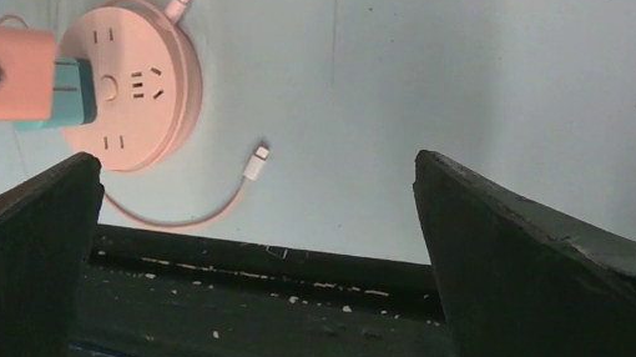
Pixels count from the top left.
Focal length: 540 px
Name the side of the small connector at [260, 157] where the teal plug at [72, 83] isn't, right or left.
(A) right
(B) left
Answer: (A)
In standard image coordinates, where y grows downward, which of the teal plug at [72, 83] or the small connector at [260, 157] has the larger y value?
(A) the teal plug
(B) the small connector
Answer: (B)
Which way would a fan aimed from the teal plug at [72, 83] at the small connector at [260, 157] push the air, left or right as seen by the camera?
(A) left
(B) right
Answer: (B)
